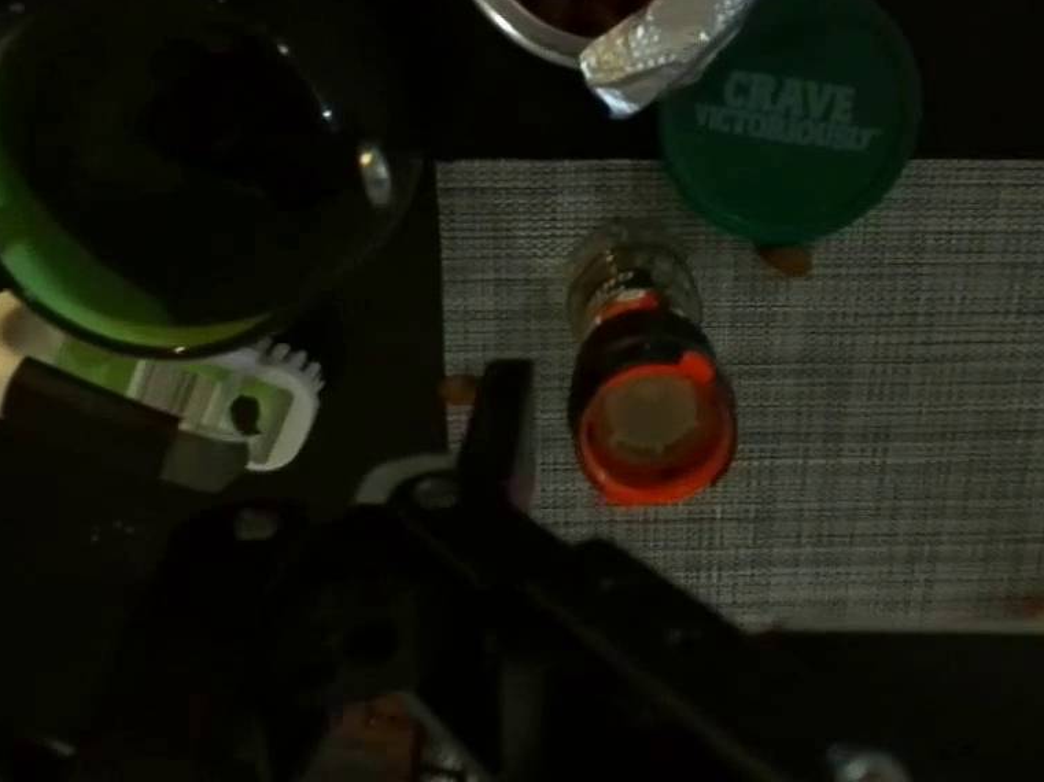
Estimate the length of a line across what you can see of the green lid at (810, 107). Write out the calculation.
True size ≈ 8.5 cm
Endpoints: (707, 218), (891, 22)
Size in pixels = sqrt((891 - 707)^2 + (218 - 22)^2) = 269 px
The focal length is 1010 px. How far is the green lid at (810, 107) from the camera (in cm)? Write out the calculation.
Distance from the camera = focal length * true size / size in pixels = 1010 * 8.5 / 269 = 31.9 cm
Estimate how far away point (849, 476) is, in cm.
38.0
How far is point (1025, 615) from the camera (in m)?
0.40
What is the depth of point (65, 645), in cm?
39.2
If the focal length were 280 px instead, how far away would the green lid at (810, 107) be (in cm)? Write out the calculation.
Distance from the camera = focal length * true size / size in pixels = 280 * 8.5 / 269 = 8.8 cm
